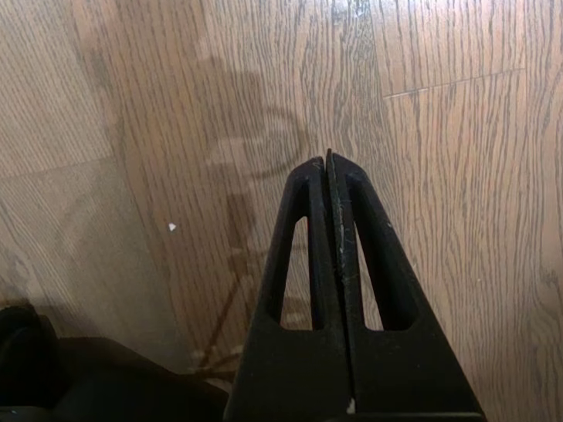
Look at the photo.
Along the camera's viewing axis, the point at (23, 290) is 0.53 meters out.
Of the point at (444, 4) and the point at (225, 267), the more remote from the camera is the point at (225, 267).
The point at (427, 55) lies at roughly 0.43 meters from the camera.
Measured from the camera, the point at (378, 162) is 0.47 meters away.
The z-distance from the camera to the point at (243, 20) is 0.41 meters.
The point at (444, 4) and the point at (23, 290) sit about 0.50 meters from each other.
